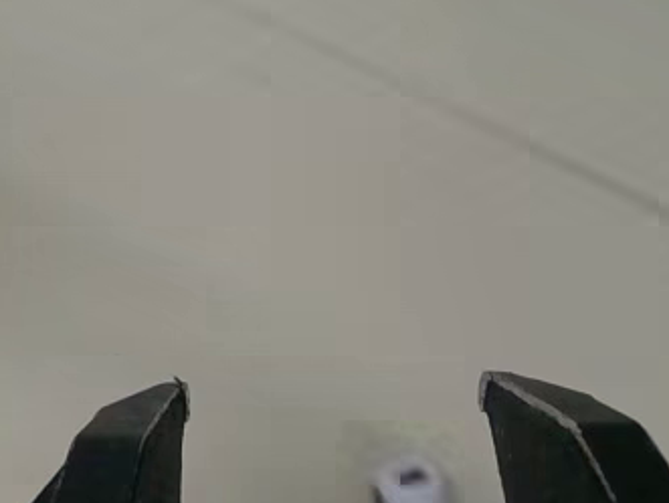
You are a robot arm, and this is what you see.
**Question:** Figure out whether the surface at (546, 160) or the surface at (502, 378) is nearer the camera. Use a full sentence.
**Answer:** Of the surface at (502, 378) and the surface at (546, 160), the shallower in depth is the surface at (502, 378).

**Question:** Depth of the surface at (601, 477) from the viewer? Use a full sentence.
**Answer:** Looking through the camera, the surface at (601, 477) is about 6.9 centimeters away.

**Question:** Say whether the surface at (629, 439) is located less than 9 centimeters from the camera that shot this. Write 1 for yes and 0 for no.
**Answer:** 1

